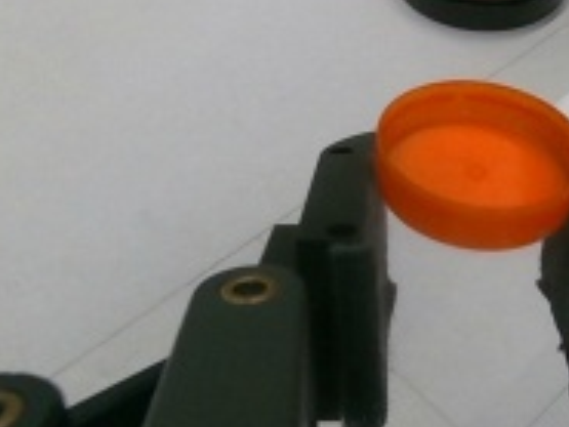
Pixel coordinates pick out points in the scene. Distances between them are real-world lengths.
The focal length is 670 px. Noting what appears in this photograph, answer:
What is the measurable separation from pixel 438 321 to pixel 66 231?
111mm

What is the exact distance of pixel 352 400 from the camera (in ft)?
0.280

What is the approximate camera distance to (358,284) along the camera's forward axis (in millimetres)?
82

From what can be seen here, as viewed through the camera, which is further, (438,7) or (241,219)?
(438,7)

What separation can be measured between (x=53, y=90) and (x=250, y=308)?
196 mm

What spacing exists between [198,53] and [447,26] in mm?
92

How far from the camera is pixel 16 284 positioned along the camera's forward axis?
201 millimetres

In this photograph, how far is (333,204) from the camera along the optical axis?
0.299 feet

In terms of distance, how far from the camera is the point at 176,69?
252mm

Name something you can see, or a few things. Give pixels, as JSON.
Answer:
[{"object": "orange cap", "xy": [478, 164]}]

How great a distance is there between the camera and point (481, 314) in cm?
17.4

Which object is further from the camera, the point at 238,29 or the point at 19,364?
the point at 238,29

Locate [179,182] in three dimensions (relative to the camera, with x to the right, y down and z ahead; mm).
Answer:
(-31, -9, 217)

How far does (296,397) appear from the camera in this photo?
2.46 inches

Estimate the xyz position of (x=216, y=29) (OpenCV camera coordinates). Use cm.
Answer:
(-2.3, -6.8, 26.3)

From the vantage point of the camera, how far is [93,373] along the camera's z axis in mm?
180

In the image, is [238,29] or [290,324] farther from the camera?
[238,29]

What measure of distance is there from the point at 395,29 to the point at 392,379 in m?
0.142
